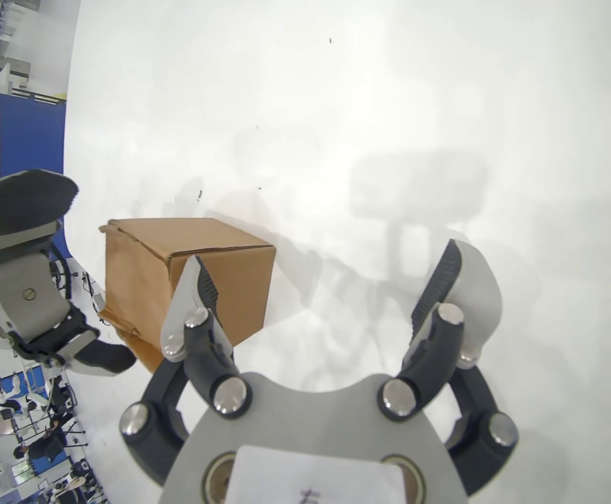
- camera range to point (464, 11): 0.109 m.
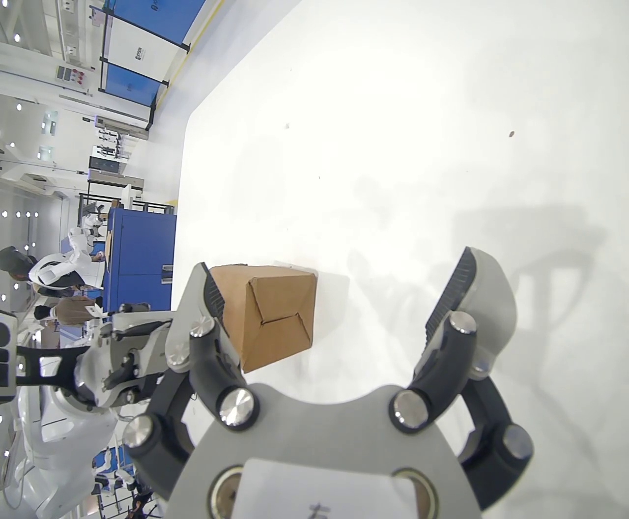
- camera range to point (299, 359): 0.268 m.
